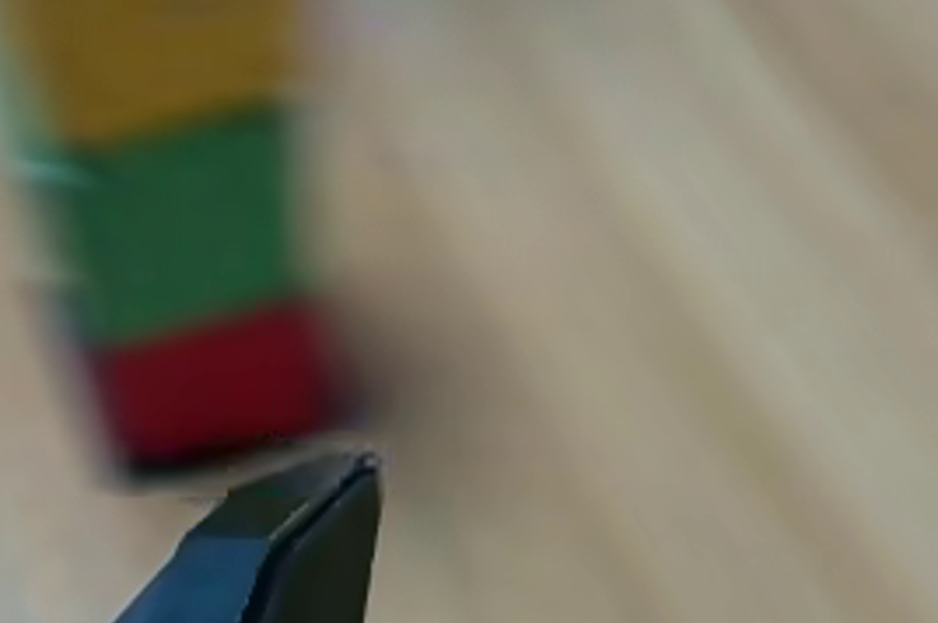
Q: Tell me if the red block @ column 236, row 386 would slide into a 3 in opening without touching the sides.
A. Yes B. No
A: A
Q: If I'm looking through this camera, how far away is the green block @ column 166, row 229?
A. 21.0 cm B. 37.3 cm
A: A
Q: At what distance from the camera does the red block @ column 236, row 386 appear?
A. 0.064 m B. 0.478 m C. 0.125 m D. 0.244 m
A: D
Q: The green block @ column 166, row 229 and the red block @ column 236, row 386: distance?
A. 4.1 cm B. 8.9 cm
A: A
